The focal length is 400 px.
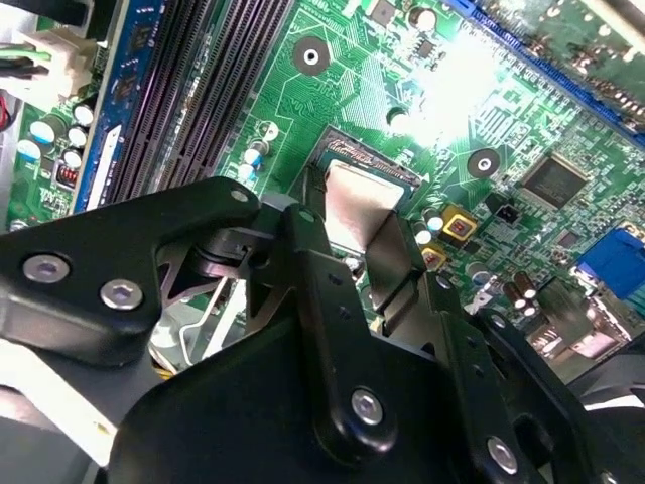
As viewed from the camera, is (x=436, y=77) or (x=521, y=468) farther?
(x=436, y=77)

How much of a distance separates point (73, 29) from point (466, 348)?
13.1 centimetres

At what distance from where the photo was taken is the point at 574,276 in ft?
0.588

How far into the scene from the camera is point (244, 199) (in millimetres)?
110

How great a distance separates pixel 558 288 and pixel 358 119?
0.389 ft

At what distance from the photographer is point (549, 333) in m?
0.190

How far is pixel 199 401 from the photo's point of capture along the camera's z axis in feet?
0.199

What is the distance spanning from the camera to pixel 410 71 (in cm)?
13.3

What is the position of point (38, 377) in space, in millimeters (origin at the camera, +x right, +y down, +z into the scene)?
(-45, 22, 63)

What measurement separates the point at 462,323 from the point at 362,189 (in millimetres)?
66

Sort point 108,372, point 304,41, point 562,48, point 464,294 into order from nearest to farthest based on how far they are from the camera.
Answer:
1. point 108,372
2. point 562,48
3. point 304,41
4. point 464,294

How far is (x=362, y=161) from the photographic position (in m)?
0.148

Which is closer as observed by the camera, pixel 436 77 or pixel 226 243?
pixel 226 243

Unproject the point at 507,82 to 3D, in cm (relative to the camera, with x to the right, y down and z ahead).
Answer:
(6.3, -5.3, 13.5)

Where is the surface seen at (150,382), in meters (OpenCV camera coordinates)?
(-0.029, 0.024, 0.067)

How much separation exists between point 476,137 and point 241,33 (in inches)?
3.50

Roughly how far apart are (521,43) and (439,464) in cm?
11.4

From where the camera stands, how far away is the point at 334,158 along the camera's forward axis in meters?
0.147

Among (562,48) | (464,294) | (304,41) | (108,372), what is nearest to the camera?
(108,372)

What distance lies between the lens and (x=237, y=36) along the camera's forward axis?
125 mm

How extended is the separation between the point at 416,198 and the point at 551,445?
0.309ft

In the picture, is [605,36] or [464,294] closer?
[605,36]

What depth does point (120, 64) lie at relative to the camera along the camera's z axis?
0.105 metres
